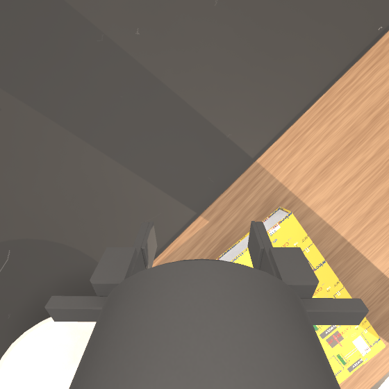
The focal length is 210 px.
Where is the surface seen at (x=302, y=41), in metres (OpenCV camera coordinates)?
(0.107, -0.151, 0.206)

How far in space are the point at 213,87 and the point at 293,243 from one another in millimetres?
178

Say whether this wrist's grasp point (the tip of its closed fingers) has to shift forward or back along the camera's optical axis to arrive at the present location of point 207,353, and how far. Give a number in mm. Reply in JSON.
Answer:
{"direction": "back", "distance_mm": 91}

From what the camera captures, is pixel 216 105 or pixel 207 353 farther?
pixel 216 105

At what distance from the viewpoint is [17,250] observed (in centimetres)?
20.4

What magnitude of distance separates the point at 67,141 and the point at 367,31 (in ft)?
1.04

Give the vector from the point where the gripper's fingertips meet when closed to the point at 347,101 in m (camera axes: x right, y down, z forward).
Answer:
(0.158, -0.125, 0.088)

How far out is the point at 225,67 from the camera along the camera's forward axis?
200 mm

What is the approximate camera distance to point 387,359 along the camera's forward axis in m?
0.30

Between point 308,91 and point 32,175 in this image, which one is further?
point 308,91

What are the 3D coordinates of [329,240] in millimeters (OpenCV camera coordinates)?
(163, 56, 252)

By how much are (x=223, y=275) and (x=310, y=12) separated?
10.49 inches

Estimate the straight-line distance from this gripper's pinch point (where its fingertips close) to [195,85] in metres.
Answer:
0.14

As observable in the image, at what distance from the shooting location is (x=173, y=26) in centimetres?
18.7

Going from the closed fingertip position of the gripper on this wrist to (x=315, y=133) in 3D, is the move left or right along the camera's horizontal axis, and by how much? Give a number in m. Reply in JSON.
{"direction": "right", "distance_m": 0.124}

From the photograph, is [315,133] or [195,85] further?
[315,133]

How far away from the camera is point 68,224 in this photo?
0.676 feet

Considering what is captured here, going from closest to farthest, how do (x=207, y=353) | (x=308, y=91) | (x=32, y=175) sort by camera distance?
(x=207, y=353)
(x=32, y=175)
(x=308, y=91)

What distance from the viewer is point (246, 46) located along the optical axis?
0.653 ft

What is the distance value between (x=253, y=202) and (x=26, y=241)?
232mm

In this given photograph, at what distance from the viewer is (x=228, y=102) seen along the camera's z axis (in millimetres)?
206

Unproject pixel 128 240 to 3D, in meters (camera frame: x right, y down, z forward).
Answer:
(-0.069, 0.048, 0.218)

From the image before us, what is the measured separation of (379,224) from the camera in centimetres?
25.8

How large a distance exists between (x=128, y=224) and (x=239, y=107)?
0.16 m

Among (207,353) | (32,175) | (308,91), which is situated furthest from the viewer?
(308,91)

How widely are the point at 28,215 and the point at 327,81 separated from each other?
32.8 centimetres

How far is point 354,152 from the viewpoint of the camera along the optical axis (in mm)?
234
